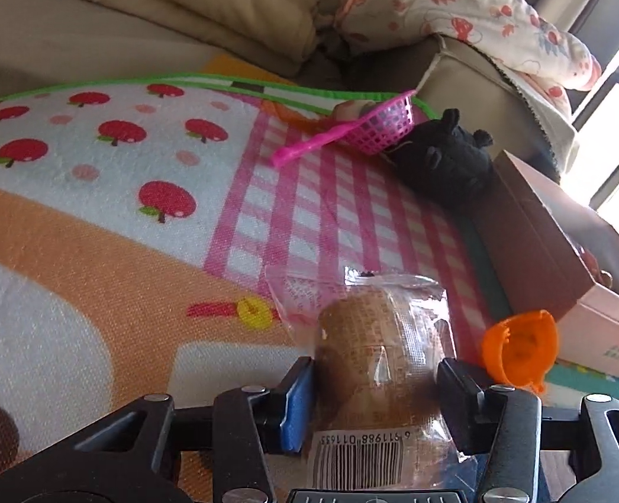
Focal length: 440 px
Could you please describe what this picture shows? A gripper's two black jaws are on either side of a brown item in clear plastic packaging, above a colorful patterned fabric with a pink slotted scoop, a black plush toy, an orange plastic object and a pink box nearby.
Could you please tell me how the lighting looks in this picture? Daylight, brightest at the right.
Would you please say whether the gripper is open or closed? The gripper is partly open, with its jaws on either side of a wrapped item.
If you measured from the camera, how much farther would the surface at (382, 141) be than the wrapped bread bun at pixel (380, 352)? 0.226 m
